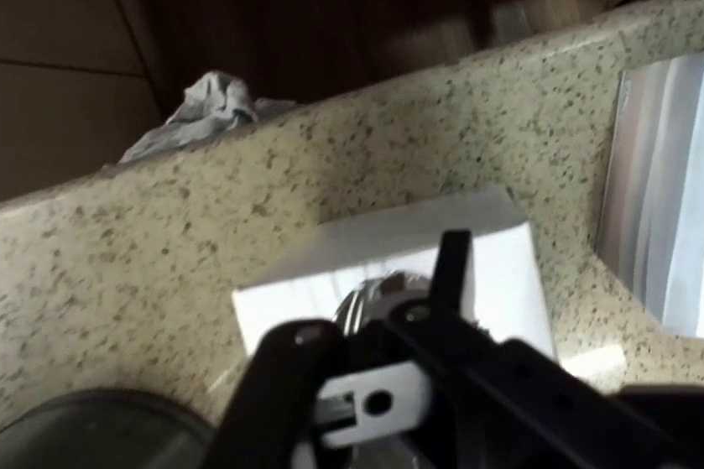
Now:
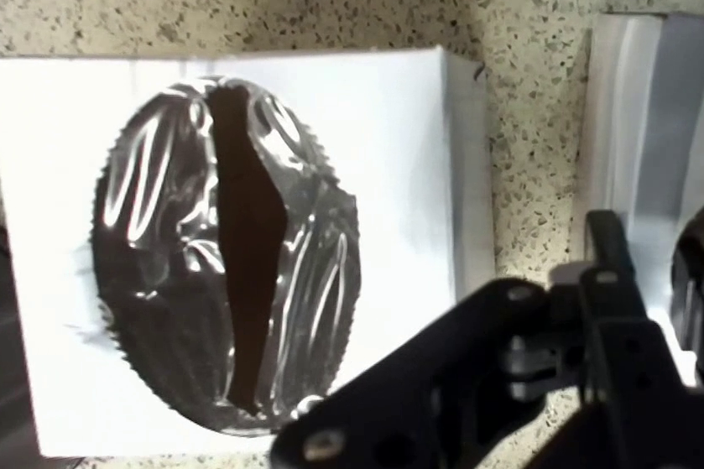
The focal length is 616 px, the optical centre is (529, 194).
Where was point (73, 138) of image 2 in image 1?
hidden
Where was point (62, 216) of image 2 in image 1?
hidden
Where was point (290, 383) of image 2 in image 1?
hidden
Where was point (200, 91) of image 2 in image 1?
[375, 283]
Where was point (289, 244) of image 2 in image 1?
hidden
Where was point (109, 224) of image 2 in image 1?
hidden
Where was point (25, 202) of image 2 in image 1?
hidden
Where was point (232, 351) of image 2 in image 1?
hidden
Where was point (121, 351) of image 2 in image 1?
hidden
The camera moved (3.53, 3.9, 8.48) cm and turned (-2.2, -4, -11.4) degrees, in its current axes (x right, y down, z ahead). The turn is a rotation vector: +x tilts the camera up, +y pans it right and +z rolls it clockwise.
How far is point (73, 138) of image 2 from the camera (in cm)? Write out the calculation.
Same point in image 1: hidden, so can't triangulate
Estimated depth ≈ 15.0 cm
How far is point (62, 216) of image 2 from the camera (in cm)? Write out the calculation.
Same point in image 1: hidden, so can't triangulate
Estimated depth ≈ 15.3 cm
